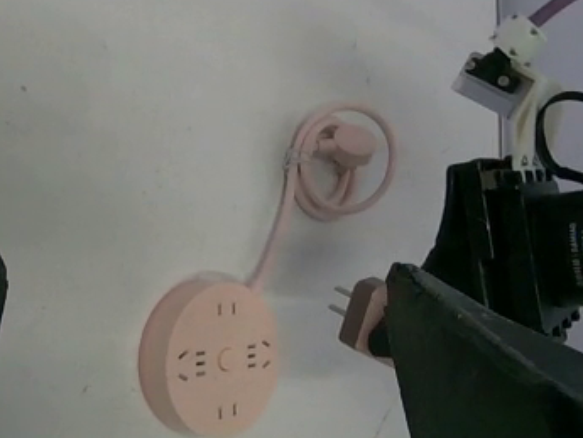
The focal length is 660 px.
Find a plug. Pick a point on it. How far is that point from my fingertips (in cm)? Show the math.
Where the fingertips would meet: pixel (194, 274), depth ≈ 14.9 cm
Plug: pixel (364, 313), depth ≈ 38.2 cm
Ahead = object depth − fingertip depth = 38.2 − 14.9 = 23.3 cm
Right of the fingertips ≈ 8.9 cm
Down from the fingertips ≈ 5.0 cm
Distance = √(ahead² + right² + down²) = √(23.3² + 8.9² + 5.0²) = 25.4 cm
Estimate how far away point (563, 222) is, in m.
0.305
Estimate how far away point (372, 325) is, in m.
0.381
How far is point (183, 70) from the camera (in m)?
0.460
